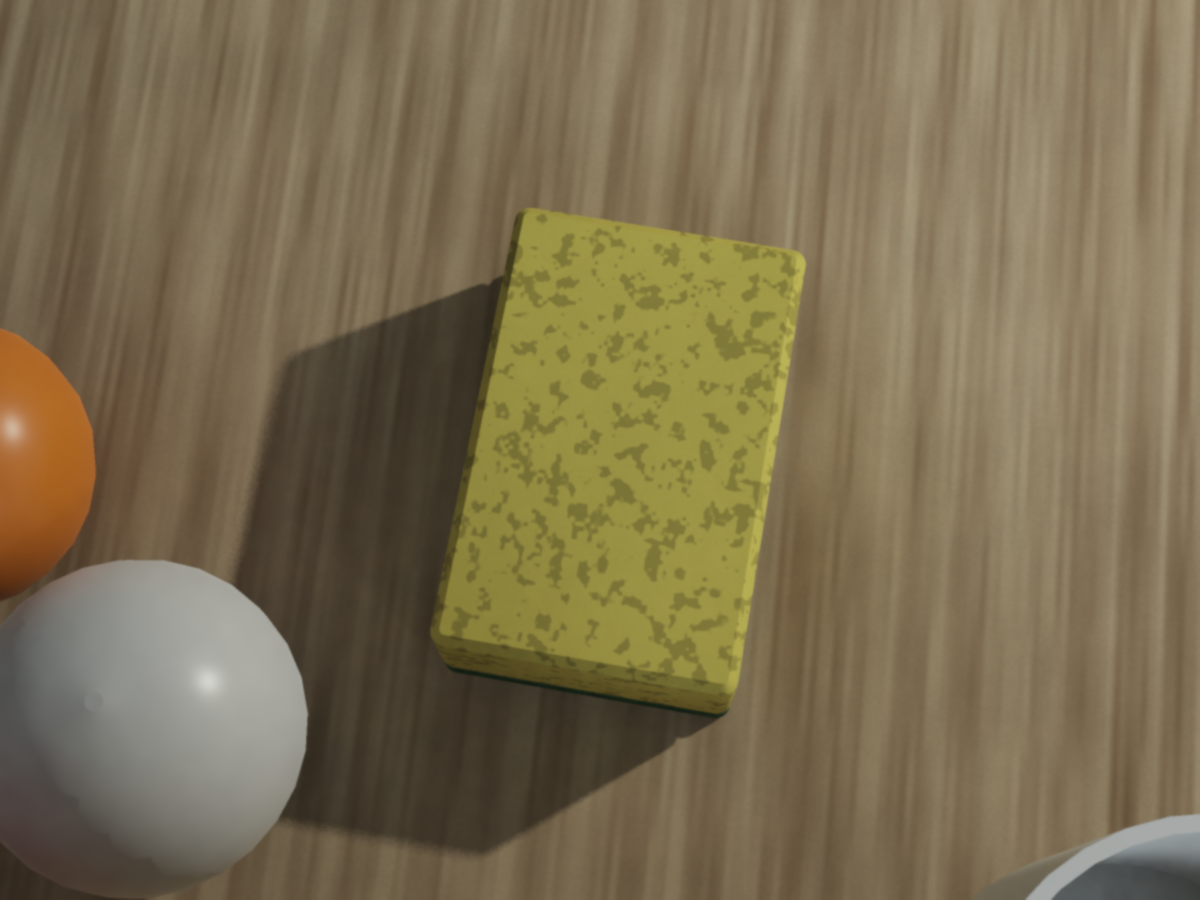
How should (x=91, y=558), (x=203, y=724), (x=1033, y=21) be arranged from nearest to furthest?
(x=203, y=724), (x=91, y=558), (x=1033, y=21)

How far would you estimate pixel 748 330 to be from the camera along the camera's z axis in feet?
1.348

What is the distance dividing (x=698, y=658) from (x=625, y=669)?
15 mm

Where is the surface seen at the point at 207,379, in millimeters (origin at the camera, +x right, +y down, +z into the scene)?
(-89, -16, 446)

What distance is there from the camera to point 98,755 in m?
0.358

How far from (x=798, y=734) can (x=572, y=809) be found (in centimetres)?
5.1

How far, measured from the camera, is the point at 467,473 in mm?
404

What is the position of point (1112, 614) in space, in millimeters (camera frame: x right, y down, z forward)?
(112, 36, 429)

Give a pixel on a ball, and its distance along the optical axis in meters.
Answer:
(143,728), 0.359 meters

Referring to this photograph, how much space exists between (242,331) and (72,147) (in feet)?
0.205

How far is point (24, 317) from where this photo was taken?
451 millimetres

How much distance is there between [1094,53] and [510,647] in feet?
0.666

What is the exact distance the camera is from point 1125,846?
335 mm

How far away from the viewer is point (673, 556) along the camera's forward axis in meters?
0.398

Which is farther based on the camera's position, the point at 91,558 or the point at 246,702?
the point at 91,558

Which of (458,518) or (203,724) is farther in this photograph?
(458,518)

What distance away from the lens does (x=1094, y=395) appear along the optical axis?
442 millimetres

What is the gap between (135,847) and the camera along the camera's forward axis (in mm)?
364
